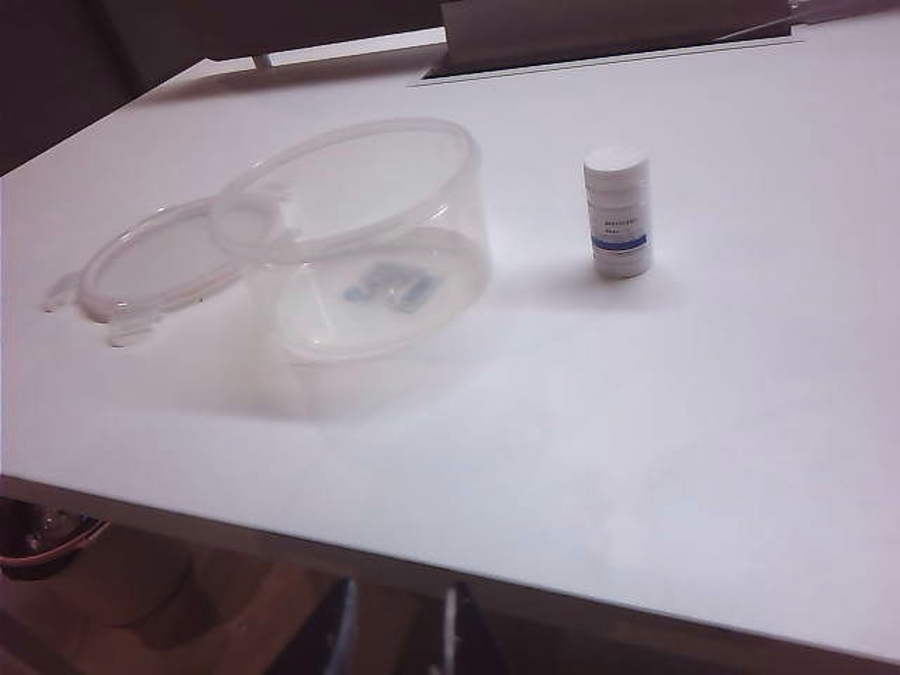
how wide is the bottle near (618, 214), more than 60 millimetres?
No.
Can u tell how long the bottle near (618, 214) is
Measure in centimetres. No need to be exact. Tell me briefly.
Physically, the bottle near (618, 214) is about 7 centimetres in length.
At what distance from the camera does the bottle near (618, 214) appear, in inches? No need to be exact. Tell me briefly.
The bottle near (618, 214) lies at roughly 13 inches from the camera.
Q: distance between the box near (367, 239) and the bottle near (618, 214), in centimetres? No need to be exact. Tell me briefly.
The real-world distance between the box near (367, 239) and the bottle near (618, 214) is approximately 13 centimetres.
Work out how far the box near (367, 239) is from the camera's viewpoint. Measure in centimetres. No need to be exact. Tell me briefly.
The z-distance from the camera to the box near (367, 239) is 30 centimetres.
